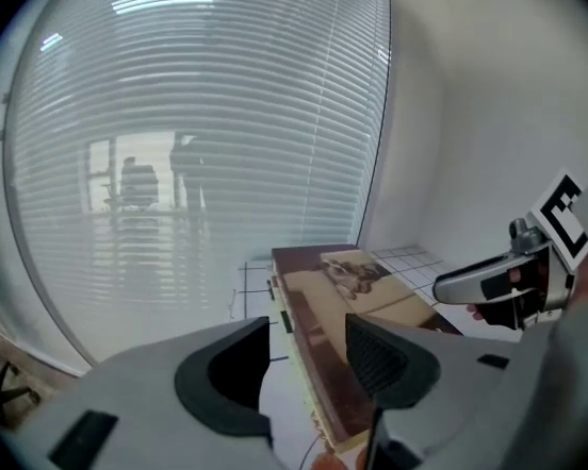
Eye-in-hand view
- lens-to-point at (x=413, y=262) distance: 39.0 centimeters.
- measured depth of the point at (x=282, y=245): 38.4 centimeters.
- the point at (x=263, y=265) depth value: 32.1 centimeters.
